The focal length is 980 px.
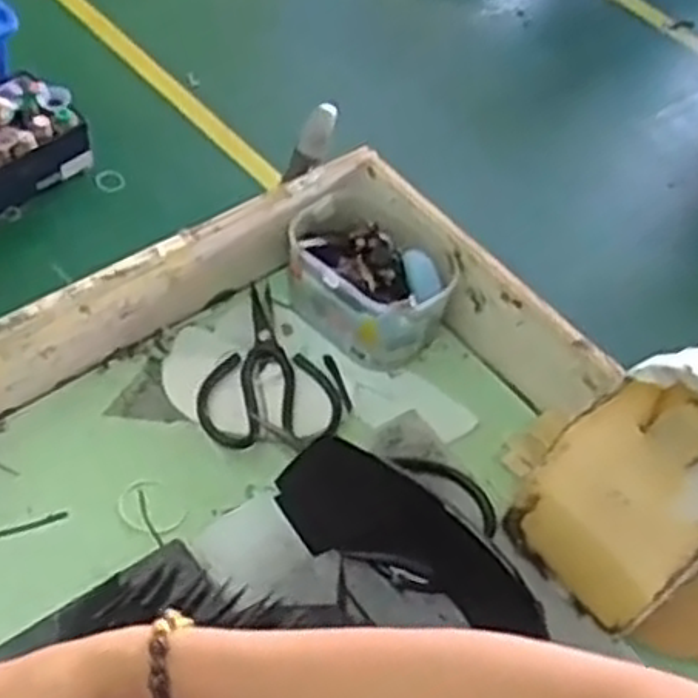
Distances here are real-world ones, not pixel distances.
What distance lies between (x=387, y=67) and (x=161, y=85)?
720mm

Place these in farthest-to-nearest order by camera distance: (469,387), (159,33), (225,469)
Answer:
(159,33) → (469,387) → (225,469)

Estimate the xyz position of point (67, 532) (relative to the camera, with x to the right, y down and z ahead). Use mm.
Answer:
(-200, 130, 672)

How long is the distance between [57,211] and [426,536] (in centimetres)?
141.1

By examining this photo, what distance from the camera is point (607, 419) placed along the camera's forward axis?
1.943 ft

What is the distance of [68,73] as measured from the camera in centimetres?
233.4

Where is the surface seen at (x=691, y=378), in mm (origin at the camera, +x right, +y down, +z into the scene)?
(179, 17, 542)

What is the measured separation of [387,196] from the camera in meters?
0.797

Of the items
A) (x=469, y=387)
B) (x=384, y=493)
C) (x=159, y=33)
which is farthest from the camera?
(x=159, y=33)

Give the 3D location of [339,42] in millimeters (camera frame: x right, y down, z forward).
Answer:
(-31, -764, 2546)

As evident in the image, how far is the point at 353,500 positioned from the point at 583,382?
0.637 feet

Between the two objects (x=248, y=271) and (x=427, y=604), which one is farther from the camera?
(x=248, y=271)

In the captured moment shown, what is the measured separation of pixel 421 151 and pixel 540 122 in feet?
1.221

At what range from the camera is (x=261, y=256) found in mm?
802

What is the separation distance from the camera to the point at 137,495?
2.276 ft

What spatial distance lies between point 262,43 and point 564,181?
0.882 m

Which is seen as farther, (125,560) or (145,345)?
(145,345)

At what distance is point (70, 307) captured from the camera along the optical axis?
2.261ft

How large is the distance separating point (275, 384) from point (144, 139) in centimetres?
169.6

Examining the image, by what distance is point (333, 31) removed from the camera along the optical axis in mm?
2540

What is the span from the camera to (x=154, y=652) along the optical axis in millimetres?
392

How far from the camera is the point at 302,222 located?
0.812 metres

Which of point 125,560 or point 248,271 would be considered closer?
point 125,560
